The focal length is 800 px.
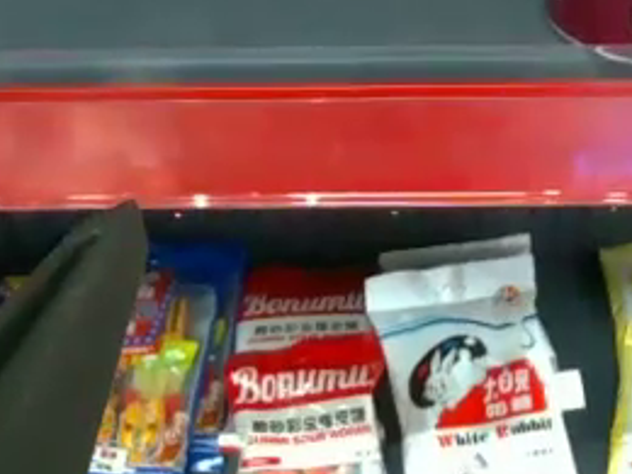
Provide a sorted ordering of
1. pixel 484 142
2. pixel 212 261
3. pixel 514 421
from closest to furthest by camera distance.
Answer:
pixel 484 142
pixel 514 421
pixel 212 261

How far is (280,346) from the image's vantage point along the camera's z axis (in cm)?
64.9

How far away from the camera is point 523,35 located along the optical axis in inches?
10.36

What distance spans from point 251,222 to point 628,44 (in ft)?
1.67

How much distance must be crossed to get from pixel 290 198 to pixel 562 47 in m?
0.10

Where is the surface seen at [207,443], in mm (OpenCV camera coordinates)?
(-83, 161, 624)

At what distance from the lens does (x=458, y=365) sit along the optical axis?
608 mm

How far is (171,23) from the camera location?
0.941ft

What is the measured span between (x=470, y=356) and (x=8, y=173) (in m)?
0.42

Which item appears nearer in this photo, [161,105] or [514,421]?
[161,105]

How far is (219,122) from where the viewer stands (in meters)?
0.26

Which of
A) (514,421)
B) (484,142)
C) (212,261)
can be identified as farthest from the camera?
(212,261)

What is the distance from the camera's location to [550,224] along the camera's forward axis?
2.342 ft

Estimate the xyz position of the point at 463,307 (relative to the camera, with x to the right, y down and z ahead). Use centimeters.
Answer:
(11.9, 5.8, 63.9)

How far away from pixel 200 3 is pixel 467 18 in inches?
3.78

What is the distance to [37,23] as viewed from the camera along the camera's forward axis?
0.963 feet

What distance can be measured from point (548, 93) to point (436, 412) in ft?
1.27

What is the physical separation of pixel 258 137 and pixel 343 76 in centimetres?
3.3

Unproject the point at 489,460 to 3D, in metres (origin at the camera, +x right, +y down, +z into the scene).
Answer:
(0.127, 0.164, 0.574)

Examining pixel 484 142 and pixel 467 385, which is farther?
pixel 467 385

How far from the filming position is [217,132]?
0.852 feet

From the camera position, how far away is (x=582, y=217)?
0.70 meters

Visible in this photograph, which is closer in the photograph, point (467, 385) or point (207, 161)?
point (207, 161)
